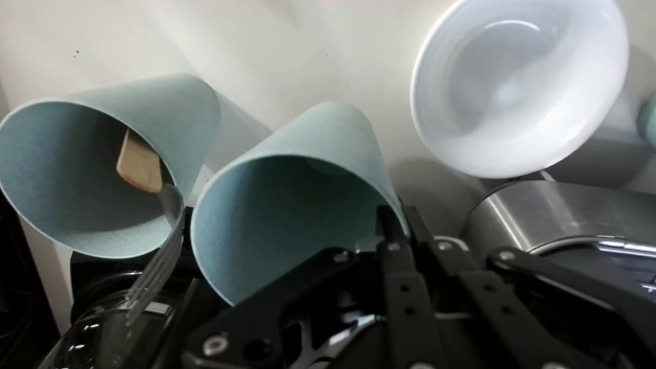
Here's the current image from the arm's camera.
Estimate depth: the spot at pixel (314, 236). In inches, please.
roughly 8.4 in
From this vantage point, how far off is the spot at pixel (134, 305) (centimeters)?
roughly 13.7 cm
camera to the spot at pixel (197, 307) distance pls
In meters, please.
roughly 0.256 m
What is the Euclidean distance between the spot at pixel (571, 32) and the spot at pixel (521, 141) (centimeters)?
roughly 7.7 cm
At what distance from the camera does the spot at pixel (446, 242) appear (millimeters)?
roughly 130 mm
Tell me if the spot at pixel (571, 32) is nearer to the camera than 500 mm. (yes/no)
yes
